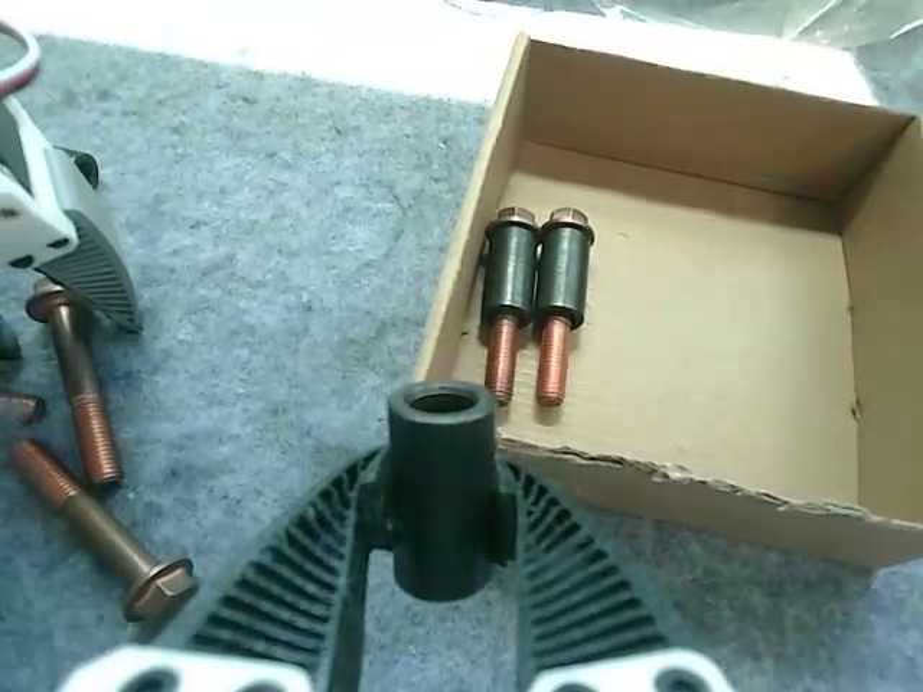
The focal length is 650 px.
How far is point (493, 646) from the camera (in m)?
0.186
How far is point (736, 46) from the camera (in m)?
0.320
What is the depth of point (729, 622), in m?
0.193
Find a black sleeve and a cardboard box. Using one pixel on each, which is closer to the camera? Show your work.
Black sleeve: at (443, 434), depth ≈ 10.2 cm
Cardboard box: at (692, 498), depth ≈ 17.6 cm
Compare the depths: 10.2 < 17.6
Answer: black sleeve
